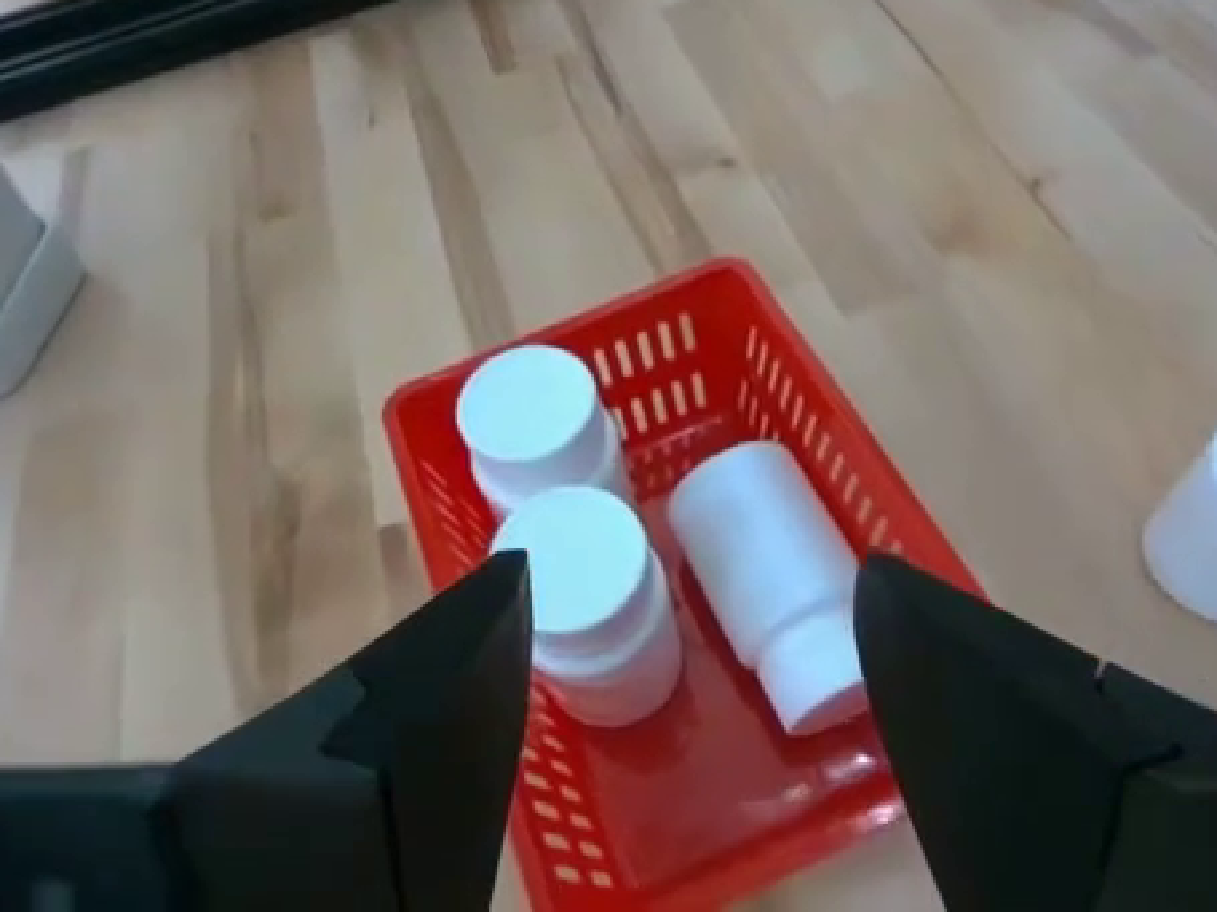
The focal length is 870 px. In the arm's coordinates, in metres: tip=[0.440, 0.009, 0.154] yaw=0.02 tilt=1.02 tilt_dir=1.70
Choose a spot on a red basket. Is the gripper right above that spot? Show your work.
Red basket: pixel (683, 806)
Where the gripper would land: (758, 850)
Error right in the picture ≈ -0.019 m
Error up in the picture ≈ 0.011 m
Picture right, in the arm's axes = (cos(yaw), sin(yaw)) = (cos(0.02), sin(0.02)) = (1.000, 0.020)
Picture up, in the arm's axes = (-sin(yaw), cos(yaw)) = (-0.020, 1.000)
Move = error right × picture right + error up × picture up = -0.019 × (1.000, 0.020) + 0.011 × (-0.020, 1.000) = (-0.019, 0.011) m
Target = tip + move = (0.440, 0.009) + (-0.019, 0.011) = (0.421, 0.020) m
Length of the move = √((-0.019)² + 0.011²) = 0.022 m
Lined up (within 0.02 m)? 0.022 ≥ 0.02, so no
